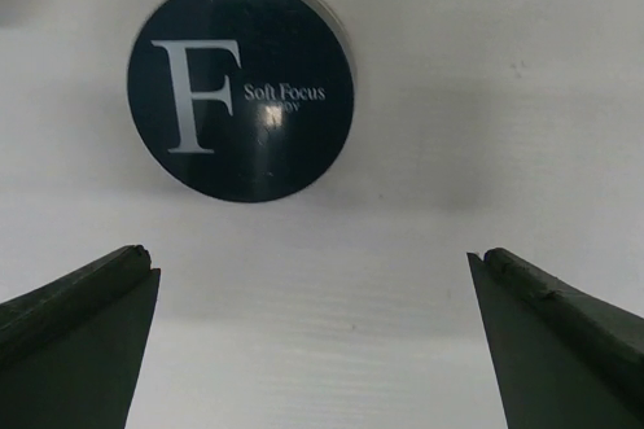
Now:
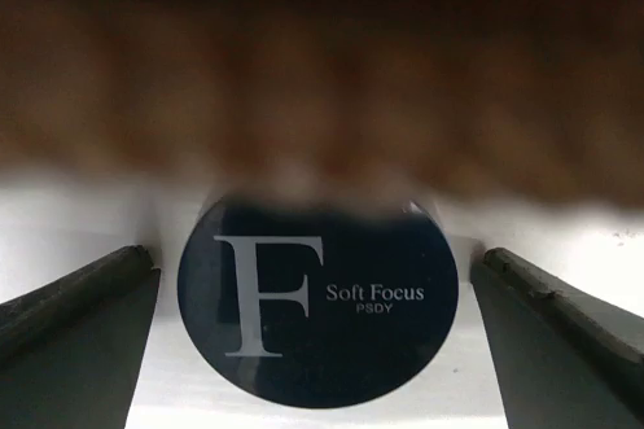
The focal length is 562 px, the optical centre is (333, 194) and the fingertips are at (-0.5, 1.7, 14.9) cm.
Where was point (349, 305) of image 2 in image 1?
[263, 103]
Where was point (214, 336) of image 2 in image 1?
[159, 134]
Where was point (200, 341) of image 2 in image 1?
[151, 144]
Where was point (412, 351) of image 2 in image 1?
[320, 150]
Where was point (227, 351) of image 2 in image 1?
[169, 148]
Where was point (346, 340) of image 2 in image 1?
[264, 137]
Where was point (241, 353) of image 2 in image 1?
[180, 149]
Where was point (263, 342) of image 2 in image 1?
[198, 139]
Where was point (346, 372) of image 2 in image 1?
[267, 168]
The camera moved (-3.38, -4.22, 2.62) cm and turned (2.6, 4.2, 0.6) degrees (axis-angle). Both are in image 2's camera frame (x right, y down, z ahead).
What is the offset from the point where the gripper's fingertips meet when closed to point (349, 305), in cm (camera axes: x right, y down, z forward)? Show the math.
In image 1: (263, 103)
Lens distortion: small
Corrected for the turn = (263, 103) rotated by (-2.6, -4.2, -0.6) degrees = (220, 129)
Shift in y = 129 − 305 = -176 px
Pixels from centre = 129 − 194 = -65 px
Depth = (focal length × move down − pixels from centre × move ahead) ÷ shift = (562 × (-4.22) − (-65) × 2.62) ÷ (-176) = (-2371.64 − (-170.3)) ÷ (-176) = -2201.34 ÷ (-176) = 12.5 cm
Right of the camera = (x − centre x) × depth ÷ focal length = (349 − 333) × 12.5 ÷ 562 = 0.4 cm
Down from the camera = (y − centre y) × depth ÷ focal length = (305 − 194) × 12.5 ÷ 562 = 2.5 cm
Offset = (right, down, depth) − fingertips = (0.4, 2.5, 12.5) − (-0.5, 1.7, 14.9) = (0.9, 0.8, -2.4) cm
Would the fingertips close on that exact spot? maybe
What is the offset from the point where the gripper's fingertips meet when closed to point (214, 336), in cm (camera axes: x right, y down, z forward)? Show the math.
In image 1: (159, 134)
Lens distortion: small
Corrected for the turn = (159, 134) rotated by (-2.6, -4.2, -0.6) degrees = (113, 161)
Shift in y = 161 − 336 = -175 px
Pixels from centre = 161 − 194 = -33 px
Depth = (focal length × move down − pixels from centre × move ahead) ÷ shift = (562 × (-4.22) − (-33) × 2.62) ÷ (-175) = (-2371.64 − (-86.46)) ÷ (-175) = -2285.18 ÷ (-175) = 13.1 cm
Right of the camera = (x − centre x) × depth ÷ focal length = (214 − 333) × 13.1 ÷ 562 = -2.8 cm
Down from the camera = (y − centre y) × depth ÷ focal length = (336 − 194) × 13.1 ÷ 562 = 3.3 cm
Offset = (right, down, depth) − fingertips = (-2.8, 3.3, 13.1) − (-0.5, 1.7, 14.9) = (-2.3, 1.6, -1.8) cm
Would the fingertips close on that exact spot? maybe
